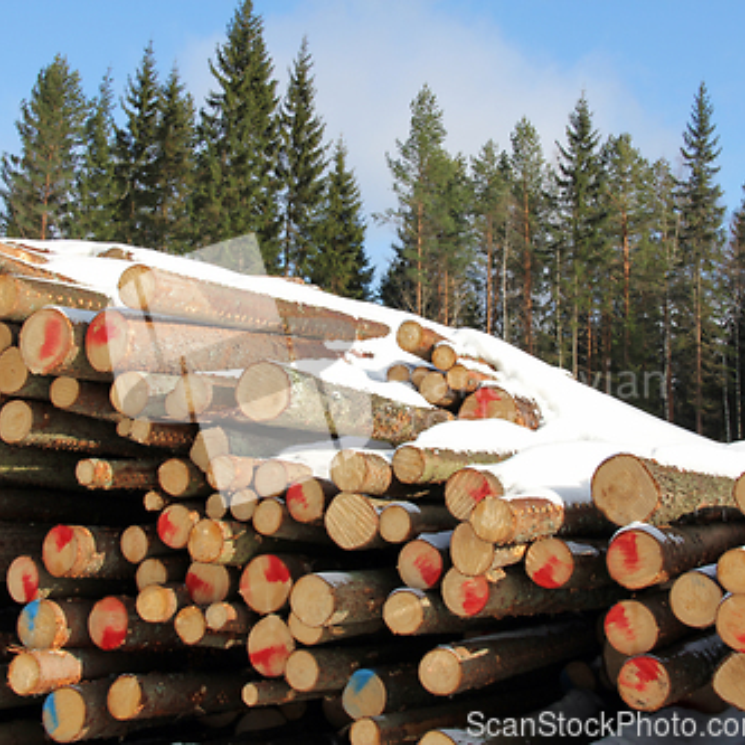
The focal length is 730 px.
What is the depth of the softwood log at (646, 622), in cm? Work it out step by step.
Edges: (605, 636), (672, 612)
Actual size ≈ 31.5 cm
Size in the image = √((672 − 605)² + (636 − 612)²) = 71 px
Distance from the camera = focal length × actual size / size in the image = 730 × 31.5 / 71 = 323.9 cm
